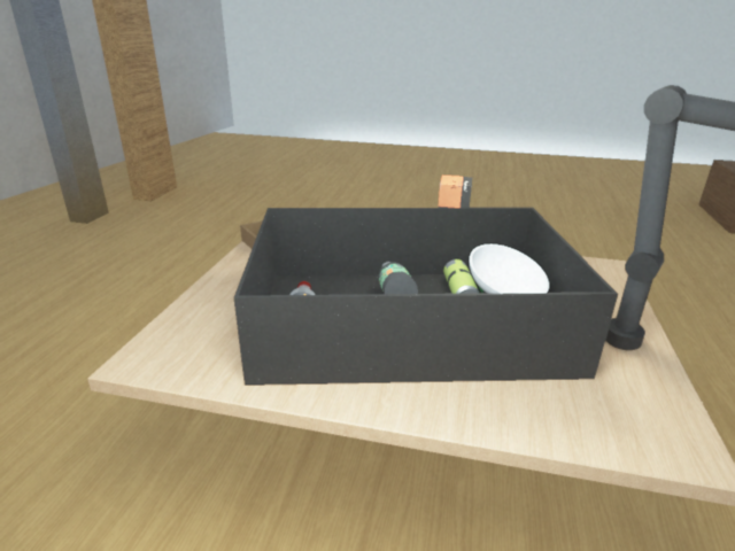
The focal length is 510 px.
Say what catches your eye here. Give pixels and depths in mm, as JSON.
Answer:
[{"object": "bowl", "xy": [505, 271], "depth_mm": 1051}, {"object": "bottle", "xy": [396, 279], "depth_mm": 897}, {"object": "can", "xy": [459, 278], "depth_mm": 1085}]

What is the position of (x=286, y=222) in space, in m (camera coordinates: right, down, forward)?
(-0.182, -0.120, 1.133)

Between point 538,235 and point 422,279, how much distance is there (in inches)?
10.86

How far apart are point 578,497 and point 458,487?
1.116 feet

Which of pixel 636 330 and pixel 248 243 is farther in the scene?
pixel 248 243

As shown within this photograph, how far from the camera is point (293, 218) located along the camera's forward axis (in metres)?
1.130

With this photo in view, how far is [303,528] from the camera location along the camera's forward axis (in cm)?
135.3

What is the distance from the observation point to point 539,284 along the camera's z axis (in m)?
1.009

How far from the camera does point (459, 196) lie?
1.182m

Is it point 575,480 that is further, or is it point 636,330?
point 575,480

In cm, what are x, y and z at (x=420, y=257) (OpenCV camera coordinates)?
(12.6, -4.2, 118.9)

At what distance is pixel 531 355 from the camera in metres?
0.844

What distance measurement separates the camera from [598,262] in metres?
1.293

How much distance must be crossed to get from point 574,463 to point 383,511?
32.78 inches

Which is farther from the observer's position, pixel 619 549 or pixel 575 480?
pixel 575 480

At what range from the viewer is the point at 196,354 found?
92.2 cm

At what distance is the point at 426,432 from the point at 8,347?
2021mm

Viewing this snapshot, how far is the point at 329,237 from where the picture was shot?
1.154 meters
